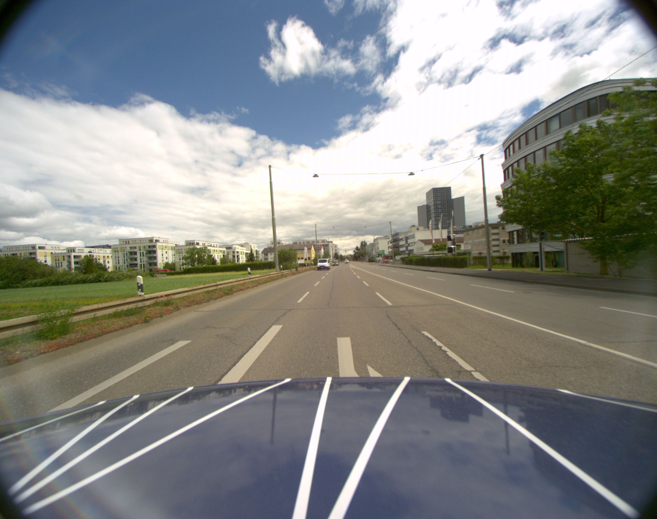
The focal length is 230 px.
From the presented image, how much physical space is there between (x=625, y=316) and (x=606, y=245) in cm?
938

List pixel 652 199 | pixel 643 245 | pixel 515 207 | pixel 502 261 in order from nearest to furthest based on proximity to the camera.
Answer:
pixel 652 199, pixel 643 245, pixel 515 207, pixel 502 261

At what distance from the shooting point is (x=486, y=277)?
16.3 metres

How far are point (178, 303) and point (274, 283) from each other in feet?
29.6

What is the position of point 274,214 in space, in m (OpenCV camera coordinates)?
(-5.12, -4.36, 21.28)

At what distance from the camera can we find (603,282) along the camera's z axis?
10970 mm

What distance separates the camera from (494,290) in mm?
11065

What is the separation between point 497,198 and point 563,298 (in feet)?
40.1

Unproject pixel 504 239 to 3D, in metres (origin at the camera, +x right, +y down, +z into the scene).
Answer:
(40.02, -5.24, 52.87)

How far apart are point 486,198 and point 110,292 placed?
43.9m

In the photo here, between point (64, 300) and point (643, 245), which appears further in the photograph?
point (64, 300)

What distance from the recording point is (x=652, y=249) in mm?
10476

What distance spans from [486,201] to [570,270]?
766 centimetres

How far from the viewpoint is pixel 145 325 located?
5.72 metres

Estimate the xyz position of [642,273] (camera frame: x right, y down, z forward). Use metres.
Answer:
(17.49, 0.63, 12.90)

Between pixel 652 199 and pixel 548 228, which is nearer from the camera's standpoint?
pixel 652 199

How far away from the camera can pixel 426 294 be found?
10.3m

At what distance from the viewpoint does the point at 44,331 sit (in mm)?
4167

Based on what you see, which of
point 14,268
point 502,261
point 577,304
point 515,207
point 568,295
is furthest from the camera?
point 14,268

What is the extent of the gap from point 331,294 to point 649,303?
11023mm

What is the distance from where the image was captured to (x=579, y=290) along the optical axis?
33.2ft

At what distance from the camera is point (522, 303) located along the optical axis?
26.8 ft
